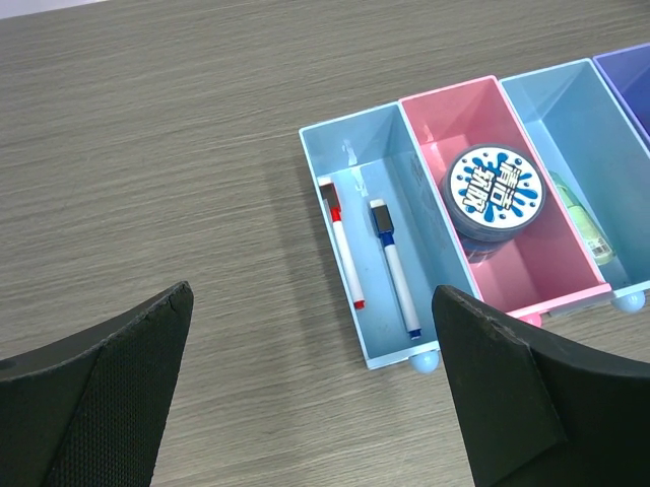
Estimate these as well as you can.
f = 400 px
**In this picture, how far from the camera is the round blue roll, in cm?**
approx. 25.4 centimeters

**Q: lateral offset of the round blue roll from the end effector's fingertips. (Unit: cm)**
11.3 centimeters right

